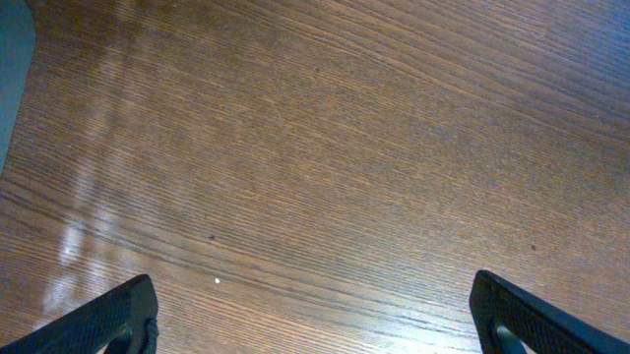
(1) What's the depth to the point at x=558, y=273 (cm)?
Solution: 21.4
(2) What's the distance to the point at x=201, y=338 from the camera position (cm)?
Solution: 21.1
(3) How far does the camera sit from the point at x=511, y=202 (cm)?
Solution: 21.1
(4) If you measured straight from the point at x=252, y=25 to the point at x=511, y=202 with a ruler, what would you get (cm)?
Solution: 20.4
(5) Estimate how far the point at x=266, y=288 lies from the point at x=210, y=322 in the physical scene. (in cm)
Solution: 4.4
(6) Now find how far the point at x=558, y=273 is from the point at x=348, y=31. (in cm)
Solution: 21.4
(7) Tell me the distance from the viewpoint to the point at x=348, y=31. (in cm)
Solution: 20.2
